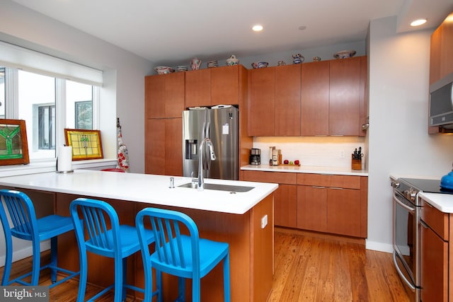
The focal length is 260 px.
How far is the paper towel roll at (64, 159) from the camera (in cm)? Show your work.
Endpoints: (64, 145), (64, 172)
Actual size ≈ 28.4 cm
Apparent size = 172 - 145 = 27 px
Distance = focal length · actual size / apparent size = 260 · 28.4 / 27 = 273.5 cm
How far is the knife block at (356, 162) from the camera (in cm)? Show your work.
Endpoints: (356, 155), (356, 170)
Actual size ≈ 19.5 cm
Apparent size = 170 - 155 = 15 px
Distance = focal length · actual size / apparent size = 260 · 19.5 / 15 = 338.0 cm
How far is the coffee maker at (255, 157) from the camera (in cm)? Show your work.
Endpoints: (255, 148), (255, 165)
Actual size ≈ 26.9 cm
Apparent size = 165 - 148 = 17 px
Distance = focal length · actual size / apparent size = 260 · 26.9 / 17 = 411.4 cm
